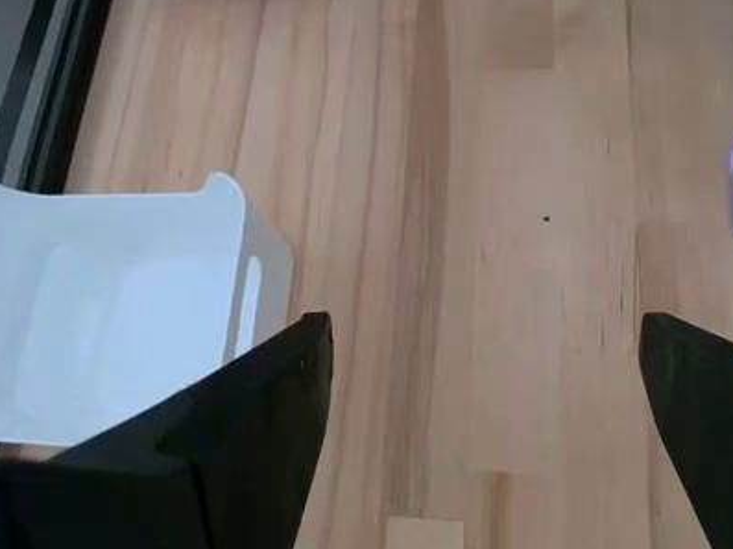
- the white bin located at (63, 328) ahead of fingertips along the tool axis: 24.3 centimetres
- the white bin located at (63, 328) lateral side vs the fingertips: left
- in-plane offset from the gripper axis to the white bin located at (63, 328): left: 25.3 centimetres / down: 12.8 centimetres
